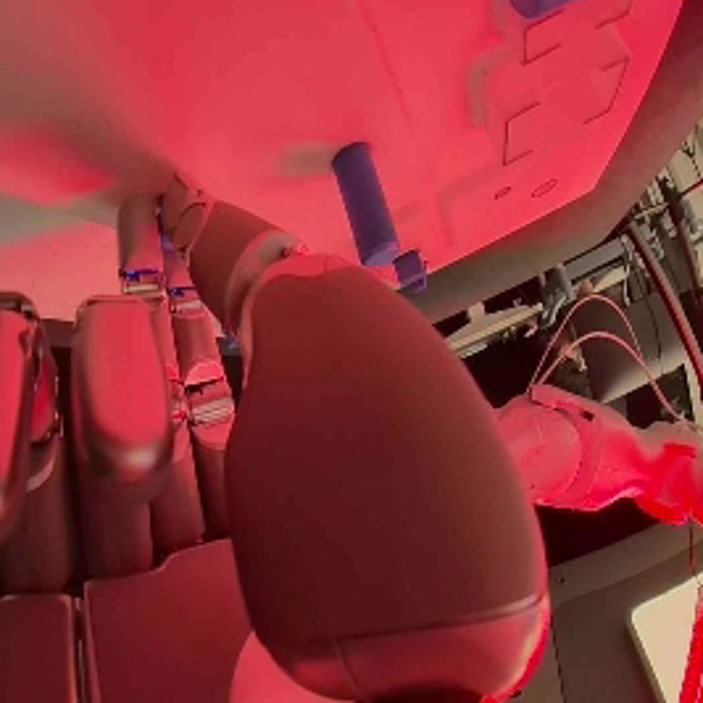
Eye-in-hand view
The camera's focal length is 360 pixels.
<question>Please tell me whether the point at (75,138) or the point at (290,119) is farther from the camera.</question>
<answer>point at (290,119)</answer>
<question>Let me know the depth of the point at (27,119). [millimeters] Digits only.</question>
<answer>66</answer>
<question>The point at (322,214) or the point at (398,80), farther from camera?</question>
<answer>point at (322,214)</answer>
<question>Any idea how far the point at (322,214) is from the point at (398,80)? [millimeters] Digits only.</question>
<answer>78</answer>
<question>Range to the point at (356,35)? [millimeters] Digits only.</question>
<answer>98</answer>
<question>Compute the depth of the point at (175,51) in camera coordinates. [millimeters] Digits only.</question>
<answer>76</answer>
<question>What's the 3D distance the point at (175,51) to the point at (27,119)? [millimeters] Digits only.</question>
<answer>50</answer>
